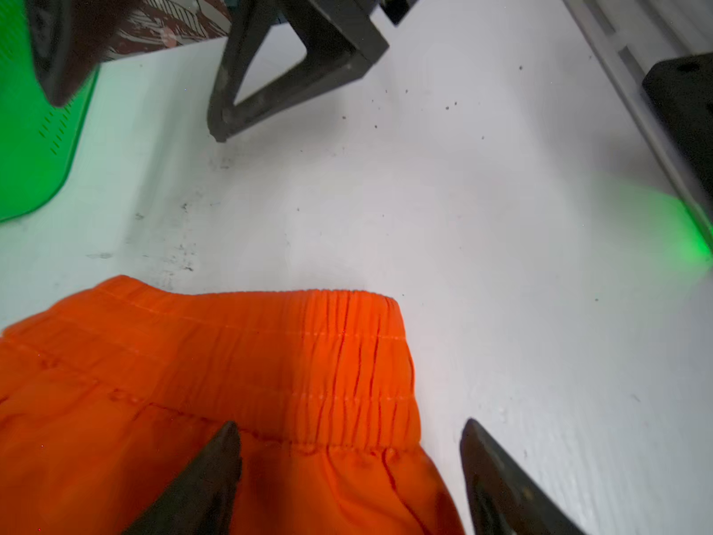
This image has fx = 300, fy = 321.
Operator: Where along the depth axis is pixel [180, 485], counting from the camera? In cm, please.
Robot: Approx. 6.8 centimeters
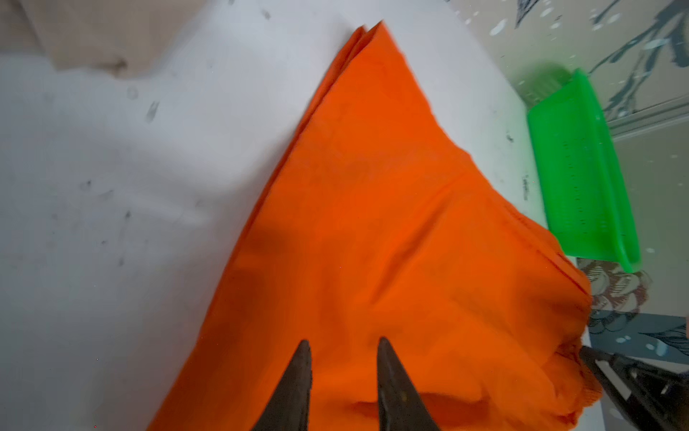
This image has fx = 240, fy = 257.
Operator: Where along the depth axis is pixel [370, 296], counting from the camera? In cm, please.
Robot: Approx. 17.1 centimeters
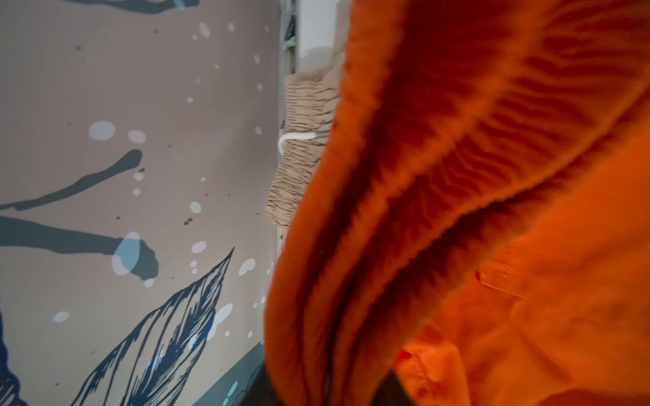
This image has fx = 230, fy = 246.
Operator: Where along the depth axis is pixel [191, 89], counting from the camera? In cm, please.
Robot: Approx. 21.3 centimeters
